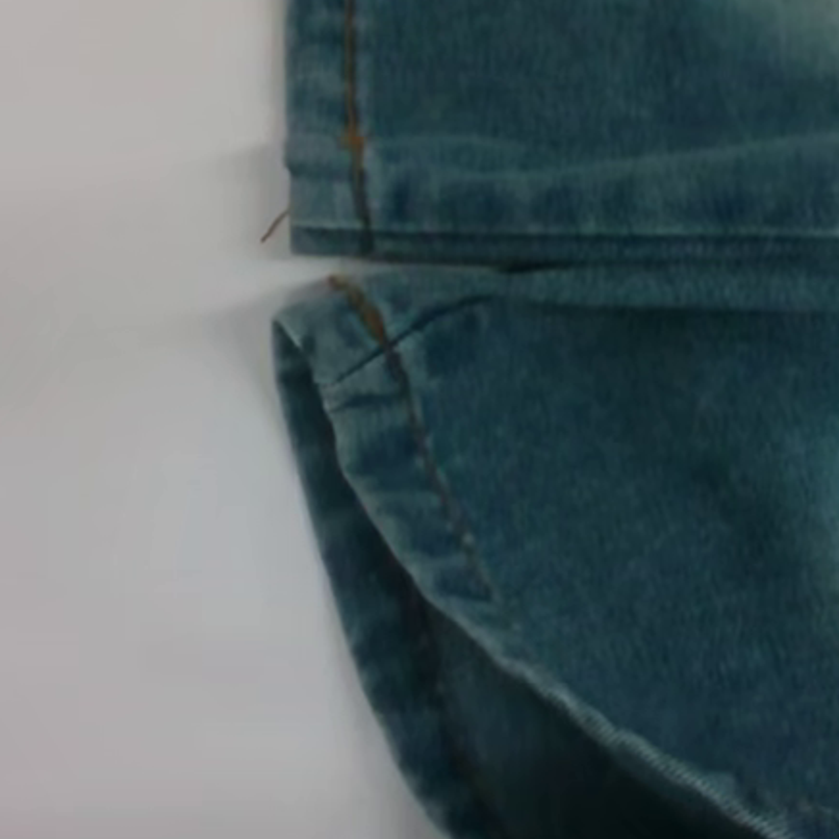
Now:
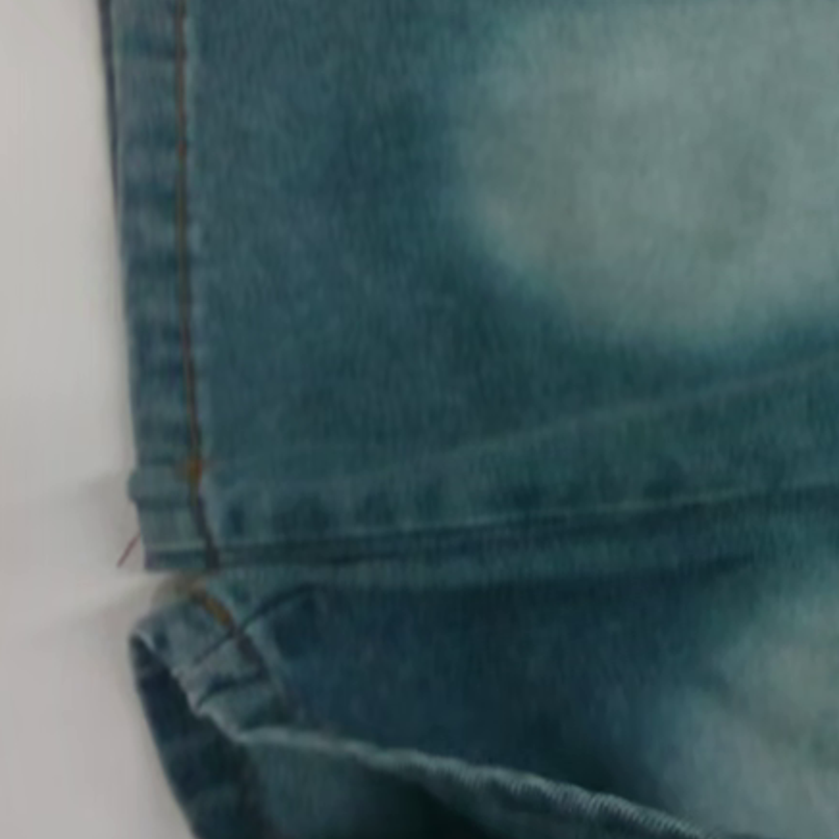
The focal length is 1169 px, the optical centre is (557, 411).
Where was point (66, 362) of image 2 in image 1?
[215, 18]
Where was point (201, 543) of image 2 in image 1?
[358, 224]
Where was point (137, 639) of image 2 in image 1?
[281, 327]
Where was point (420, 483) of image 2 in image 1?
[610, 181]
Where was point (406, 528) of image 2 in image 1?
[588, 231]
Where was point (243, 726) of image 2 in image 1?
[385, 430]
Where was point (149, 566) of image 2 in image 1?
[296, 247]
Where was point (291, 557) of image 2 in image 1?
[454, 252]
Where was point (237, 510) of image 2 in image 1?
[402, 190]
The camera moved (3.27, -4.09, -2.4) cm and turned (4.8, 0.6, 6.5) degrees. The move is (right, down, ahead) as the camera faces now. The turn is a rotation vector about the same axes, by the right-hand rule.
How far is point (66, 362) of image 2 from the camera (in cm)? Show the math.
In image 1: (215, 18)
Lens distortion: small
With the camera's turn undone = (215, 18) rotated by (-4.8, -0.6, -6.5) degrees = (174, 164)
Shift in y = 164 − 362 = -198 px
Pixels from centre = 164 − 411 = -247 px
Depth = (focal length × move down − pixels from centre × move ahead) ÷ shift = (1169 × (-4.09) − (-247) × (-2.4)) ÷ (-198) = (-4781.21 − 592.8) ÷ (-198) = -5374.01 ÷ (-198) = 27.1 cm
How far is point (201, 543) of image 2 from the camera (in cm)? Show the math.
In image 1: (358, 224)
Lens distortion: small
With the camera's turn undone = (358, 224) rotated by (-4.8, -0.6, -6.5) degrees = (333, 347)
Shift in y = 347 − 543 = -196 px
Pixels from centre = 347 − 411 = -64 px
Depth = (focal length × move down − pixels from centre × move ahead) ÷ shift = (1169 × (-4.09) − (-64) × (-2.4)) ÷ (-196) = (-4781.21 − 153.6) ÷ (-196) = -4934.81 ÷ (-196) = 25.2 cm
